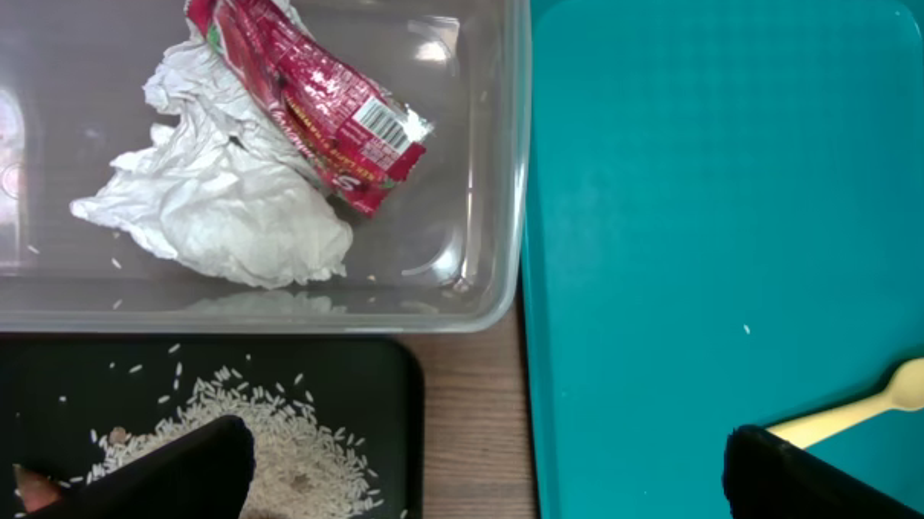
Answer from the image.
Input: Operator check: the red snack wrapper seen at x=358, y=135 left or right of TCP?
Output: Left
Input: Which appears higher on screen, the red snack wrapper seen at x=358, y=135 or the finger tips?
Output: The red snack wrapper seen at x=358, y=135
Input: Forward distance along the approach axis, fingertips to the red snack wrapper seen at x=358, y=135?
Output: ~0.195 m
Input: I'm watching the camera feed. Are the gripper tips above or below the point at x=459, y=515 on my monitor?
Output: Above
